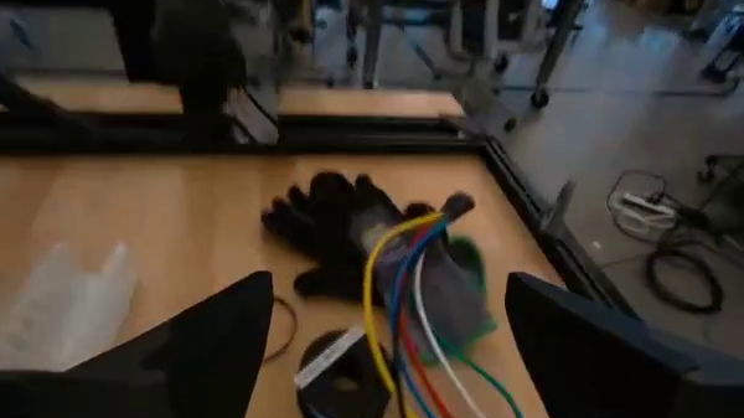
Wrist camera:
Does the end effector need a leftward or rightward shift to align with the tape roll at (337, 386)? left
Robot, how far up or down in your own frame do you need to shift to line up with the tape roll at (337, 386)? down by 0.159 m
How far away does the black glove at (336, 231) sit from the point where this was shot? 0.398 m
What left-right shift would put the TCP in line with the black glove at (336, 231)? left by 0.025 m
How far must you still advance to be level with the tape roll at (337, 386)? 0.134 m
